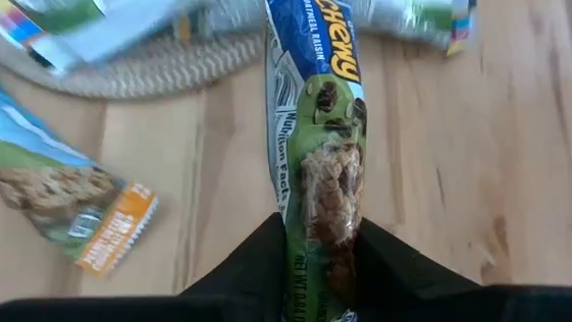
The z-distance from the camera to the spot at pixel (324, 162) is 3.2 in.
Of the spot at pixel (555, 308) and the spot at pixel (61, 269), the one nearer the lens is the spot at pixel (555, 308).
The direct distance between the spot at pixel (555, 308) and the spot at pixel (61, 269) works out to 6.2 in.
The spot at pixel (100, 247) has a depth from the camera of 5.0 in.
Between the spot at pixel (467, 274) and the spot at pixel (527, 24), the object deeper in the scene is the spot at pixel (527, 24).
